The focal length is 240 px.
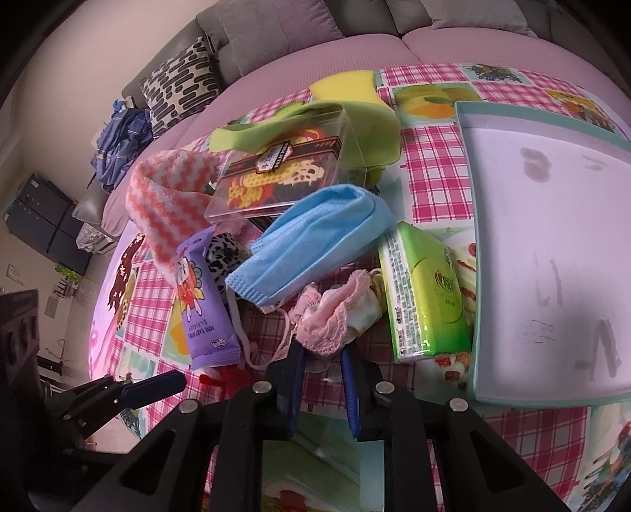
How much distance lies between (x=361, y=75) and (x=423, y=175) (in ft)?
0.484

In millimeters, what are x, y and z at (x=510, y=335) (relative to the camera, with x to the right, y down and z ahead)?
(108, 33, 103)

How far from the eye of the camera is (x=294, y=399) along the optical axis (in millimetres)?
78

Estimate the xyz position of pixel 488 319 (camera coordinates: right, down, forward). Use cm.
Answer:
(9.6, 2.4, 11.3)

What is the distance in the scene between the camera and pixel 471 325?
11.7 centimetres

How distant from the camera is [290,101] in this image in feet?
1.103

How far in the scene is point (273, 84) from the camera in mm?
467

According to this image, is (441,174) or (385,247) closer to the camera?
(385,247)

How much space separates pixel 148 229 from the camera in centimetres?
17.4

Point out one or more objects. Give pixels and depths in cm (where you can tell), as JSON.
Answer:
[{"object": "pink lacy cloth", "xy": [335, 315], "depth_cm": 10.6}, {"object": "tray", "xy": [552, 235]}, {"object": "blue mask", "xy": [311, 241], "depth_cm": 11.1}]

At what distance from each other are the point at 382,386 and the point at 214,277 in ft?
0.394

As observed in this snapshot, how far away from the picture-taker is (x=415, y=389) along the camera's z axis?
119 millimetres

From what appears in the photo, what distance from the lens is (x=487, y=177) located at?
0.143m

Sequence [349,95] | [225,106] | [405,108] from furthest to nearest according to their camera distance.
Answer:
[225,106], [405,108], [349,95]

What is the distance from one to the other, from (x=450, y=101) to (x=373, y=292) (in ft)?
0.878

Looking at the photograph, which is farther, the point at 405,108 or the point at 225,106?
the point at 225,106

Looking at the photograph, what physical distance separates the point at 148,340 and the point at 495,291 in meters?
0.343

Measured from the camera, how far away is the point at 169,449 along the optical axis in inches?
2.00
